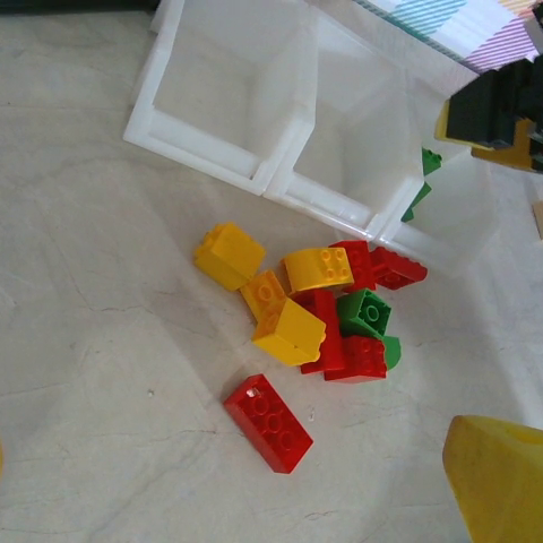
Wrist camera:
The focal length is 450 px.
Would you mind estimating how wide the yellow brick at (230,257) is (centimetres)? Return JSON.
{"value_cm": 4.6}
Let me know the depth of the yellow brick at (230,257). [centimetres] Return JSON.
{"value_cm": 32.7}
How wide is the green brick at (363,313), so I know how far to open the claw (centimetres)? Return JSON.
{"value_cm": 4.4}
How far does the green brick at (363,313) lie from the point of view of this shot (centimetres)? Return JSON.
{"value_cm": 36.6}
